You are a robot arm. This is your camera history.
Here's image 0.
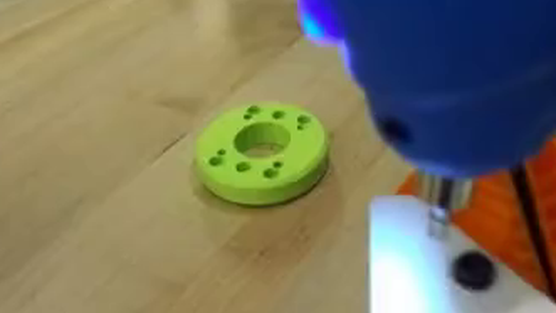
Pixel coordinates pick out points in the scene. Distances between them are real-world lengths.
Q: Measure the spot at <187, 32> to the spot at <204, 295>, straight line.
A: I get 29.3 cm.
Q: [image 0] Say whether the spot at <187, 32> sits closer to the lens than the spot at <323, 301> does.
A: No
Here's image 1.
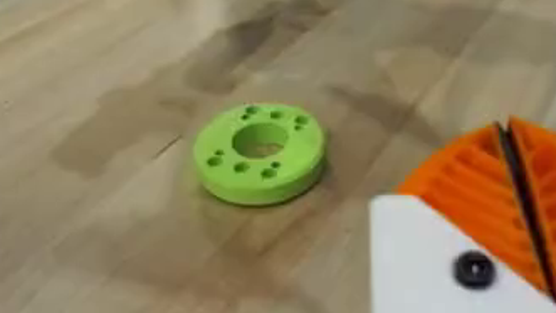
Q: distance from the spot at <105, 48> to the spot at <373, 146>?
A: ~26.9 cm
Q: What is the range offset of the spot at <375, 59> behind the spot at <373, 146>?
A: 8.7 cm more distance.
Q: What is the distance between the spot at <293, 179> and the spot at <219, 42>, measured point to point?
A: Around 21.1 cm, point to point.
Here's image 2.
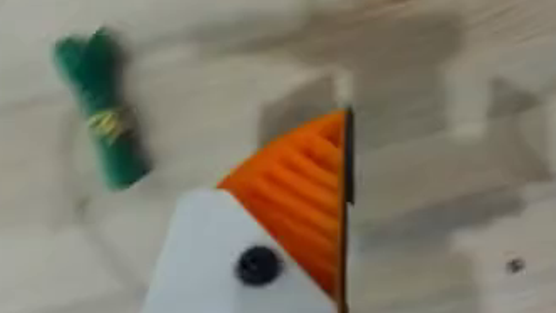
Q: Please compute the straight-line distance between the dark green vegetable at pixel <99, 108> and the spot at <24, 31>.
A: Estimated: 7.5 cm.
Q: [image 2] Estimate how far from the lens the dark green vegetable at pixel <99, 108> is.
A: Maybe 39.3 cm.
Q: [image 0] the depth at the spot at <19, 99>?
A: The spot at <19, 99> sits about 51.0 cm away.
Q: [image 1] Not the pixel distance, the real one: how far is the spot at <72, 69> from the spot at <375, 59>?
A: approx 25.5 cm
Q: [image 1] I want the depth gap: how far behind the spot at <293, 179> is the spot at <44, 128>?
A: Estimated 8.7 cm.
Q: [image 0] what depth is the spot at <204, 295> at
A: About 35.5 cm from the camera.
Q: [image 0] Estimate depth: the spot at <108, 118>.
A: Around 48.3 cm.
